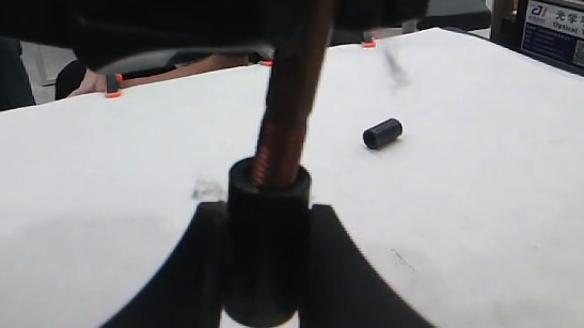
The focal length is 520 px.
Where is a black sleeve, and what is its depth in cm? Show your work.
Location: (266, 237)
Edges: (225, 240), (307, 248)
Apparent span = √((307 - 225)² + (248 - 240)²) = 82 px
Physical span ≈ 1.6 cm
Depth = focal length · physical span / apparent span = 520 · 1.6 / 82 = 10.1 cm
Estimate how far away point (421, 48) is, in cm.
68.4
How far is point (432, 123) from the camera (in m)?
0.480
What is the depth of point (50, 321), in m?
0.285
